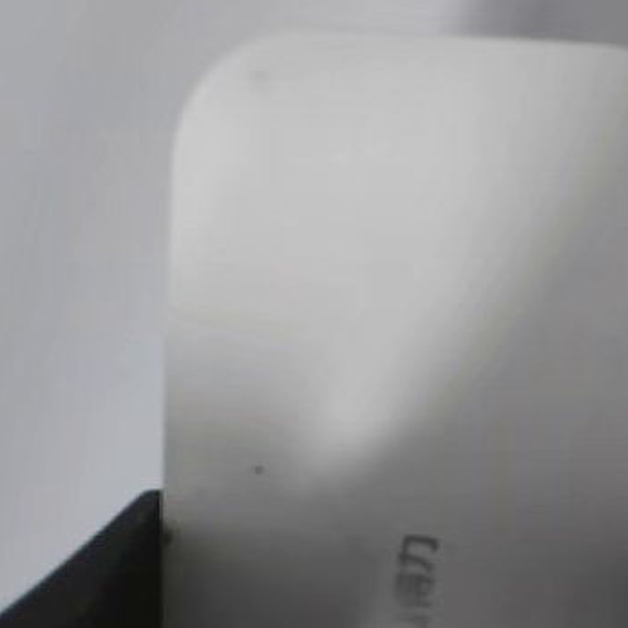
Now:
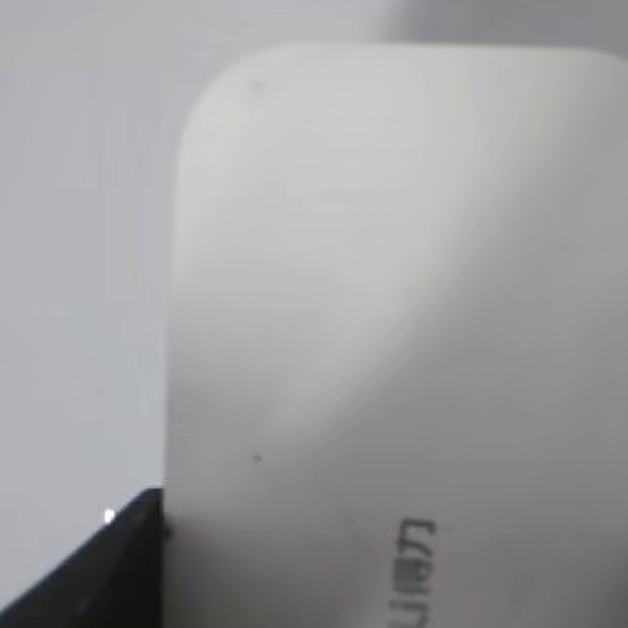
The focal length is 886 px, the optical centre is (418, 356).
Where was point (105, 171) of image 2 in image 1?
out of view
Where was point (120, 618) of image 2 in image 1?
on the gripper
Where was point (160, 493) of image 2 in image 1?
on the gripper
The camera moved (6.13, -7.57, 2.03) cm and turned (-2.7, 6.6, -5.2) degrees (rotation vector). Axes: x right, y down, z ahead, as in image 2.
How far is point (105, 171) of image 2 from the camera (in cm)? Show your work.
Same point in image 1: out of view, so can't triangulate
Estimated depth ≈ 19.0 cm
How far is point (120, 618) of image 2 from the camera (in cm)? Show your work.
Same point in image 1: it moves with the camera, so can't triangulate
Estimated depth ≈ 9.0 cm
